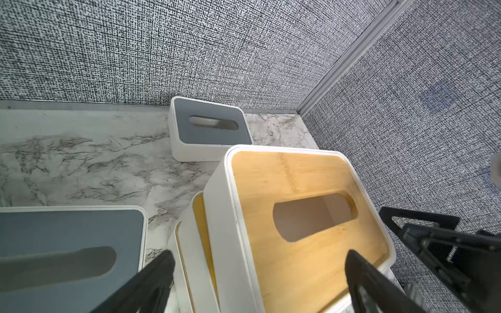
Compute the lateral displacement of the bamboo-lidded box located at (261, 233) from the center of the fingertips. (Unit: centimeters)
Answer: right 0.4 cm
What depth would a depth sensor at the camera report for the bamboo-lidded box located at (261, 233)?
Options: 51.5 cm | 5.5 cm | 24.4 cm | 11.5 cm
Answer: 11.5 cm
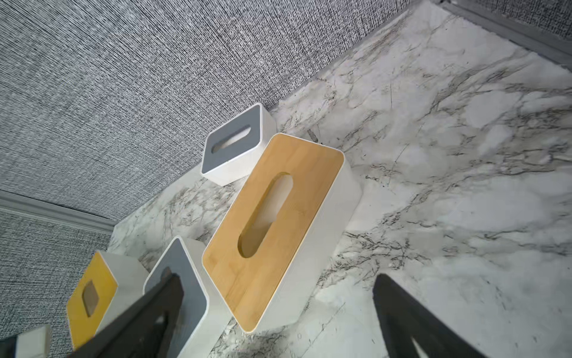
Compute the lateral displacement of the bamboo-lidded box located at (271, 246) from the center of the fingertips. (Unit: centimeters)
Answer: left 1.1 cm
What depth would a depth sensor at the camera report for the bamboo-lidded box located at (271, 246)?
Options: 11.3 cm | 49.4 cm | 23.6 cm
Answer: 23.6 cm
